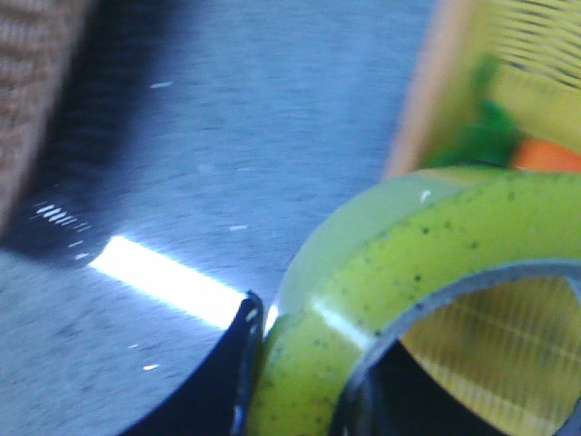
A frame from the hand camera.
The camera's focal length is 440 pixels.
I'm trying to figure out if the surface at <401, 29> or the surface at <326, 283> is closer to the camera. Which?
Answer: surface at <326, 283>
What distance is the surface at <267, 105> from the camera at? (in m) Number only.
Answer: 0.271
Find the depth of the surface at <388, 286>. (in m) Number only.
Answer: 0.072
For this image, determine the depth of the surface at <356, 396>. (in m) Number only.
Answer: 0.074
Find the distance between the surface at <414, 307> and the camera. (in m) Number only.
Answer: 0.073
